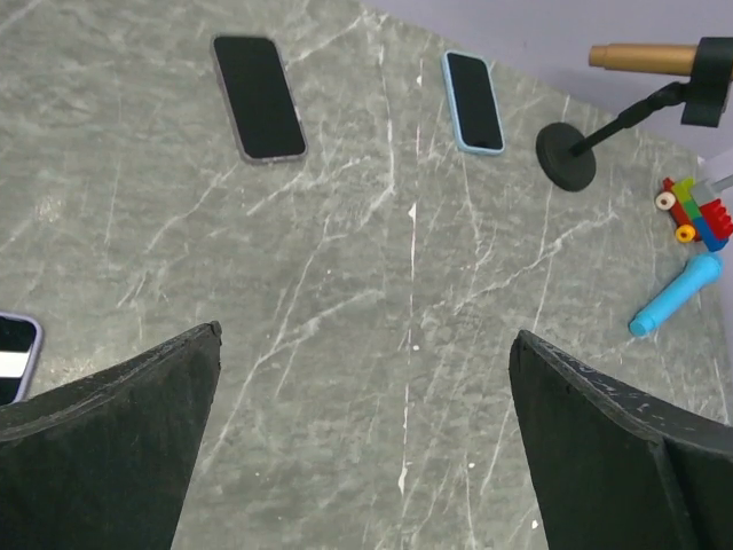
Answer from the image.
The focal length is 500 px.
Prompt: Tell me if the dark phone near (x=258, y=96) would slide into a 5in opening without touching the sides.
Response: Yes.

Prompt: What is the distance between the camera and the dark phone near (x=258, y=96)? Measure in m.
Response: 0.535m.

